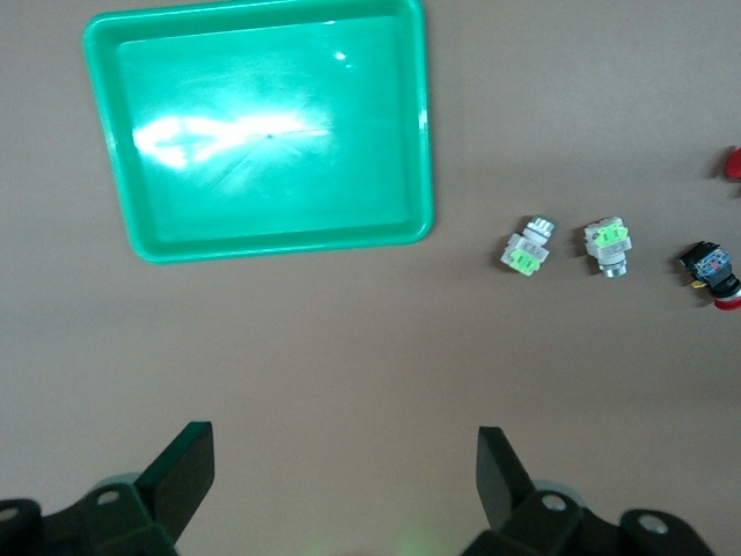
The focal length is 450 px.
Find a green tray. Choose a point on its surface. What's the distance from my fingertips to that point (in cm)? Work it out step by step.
Where the fingertips would meet: pixel (346, 452), depth ≈ 16.4 cm
Green tray: pixel (266, 122), depth ≈ 48.2 cm
Ahead = object depth - fingertip depth = 48.2 - 16.4 = 31.8 cm
Right of the fingertips ≈ -10.5 cm
Down from the fingertips ≈ -23.6 cm
Total distance = sqrt(ahead^2 + right^2 + down^2) = sqrt(31.8^2 + (-10.5)^2 + (-23.6)^2) = 41.0 cm
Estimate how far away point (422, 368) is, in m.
0.567
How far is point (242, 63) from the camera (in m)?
0.466
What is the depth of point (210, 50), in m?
0.462
